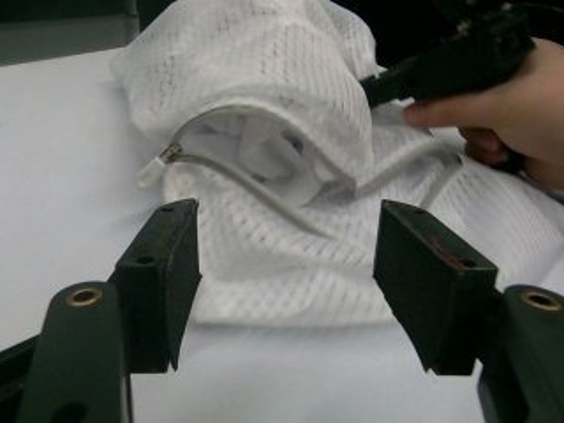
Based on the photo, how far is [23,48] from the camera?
1364 mm

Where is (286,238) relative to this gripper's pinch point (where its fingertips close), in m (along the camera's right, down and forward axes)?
(0.001, 0.007, 0.089)

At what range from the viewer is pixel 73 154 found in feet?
0.864

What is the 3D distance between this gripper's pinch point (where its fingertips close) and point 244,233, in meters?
0.085

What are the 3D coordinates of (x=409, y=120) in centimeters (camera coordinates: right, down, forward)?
(9.7, -7.0, 30.2)

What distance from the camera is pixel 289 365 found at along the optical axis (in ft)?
0.547

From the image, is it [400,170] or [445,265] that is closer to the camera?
[445,265]

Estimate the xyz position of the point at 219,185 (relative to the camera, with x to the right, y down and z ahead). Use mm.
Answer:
(-35, -14, 210)

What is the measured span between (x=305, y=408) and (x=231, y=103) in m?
0.148

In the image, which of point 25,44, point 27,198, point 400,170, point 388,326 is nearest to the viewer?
point 388,326

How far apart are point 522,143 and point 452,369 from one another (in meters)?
0.249

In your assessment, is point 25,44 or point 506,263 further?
point 25,44

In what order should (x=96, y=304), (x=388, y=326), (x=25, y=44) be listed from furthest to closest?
1. (x=25, y=44)
2. (x=388, y=326)
3. (x=96, y=304)

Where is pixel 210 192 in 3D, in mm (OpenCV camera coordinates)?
(-39, -10, 208)

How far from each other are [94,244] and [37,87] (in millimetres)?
226

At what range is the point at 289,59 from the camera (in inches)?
8.46

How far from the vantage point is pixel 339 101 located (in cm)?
21.8

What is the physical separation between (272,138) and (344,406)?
14.5cm

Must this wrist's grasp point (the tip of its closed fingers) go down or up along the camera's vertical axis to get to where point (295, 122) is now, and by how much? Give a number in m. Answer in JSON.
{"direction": "up", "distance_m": 0.055}

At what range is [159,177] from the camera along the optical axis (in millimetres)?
211

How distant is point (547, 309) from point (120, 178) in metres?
0.240

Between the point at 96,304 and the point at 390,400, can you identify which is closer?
the point at 96,304

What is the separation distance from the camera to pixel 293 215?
0.216 m

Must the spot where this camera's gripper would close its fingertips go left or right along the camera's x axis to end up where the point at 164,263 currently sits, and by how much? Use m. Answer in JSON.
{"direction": "left", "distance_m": 0.023}

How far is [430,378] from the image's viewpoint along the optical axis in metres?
0.174

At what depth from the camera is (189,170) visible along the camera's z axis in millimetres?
211

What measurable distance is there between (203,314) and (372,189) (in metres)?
0.147
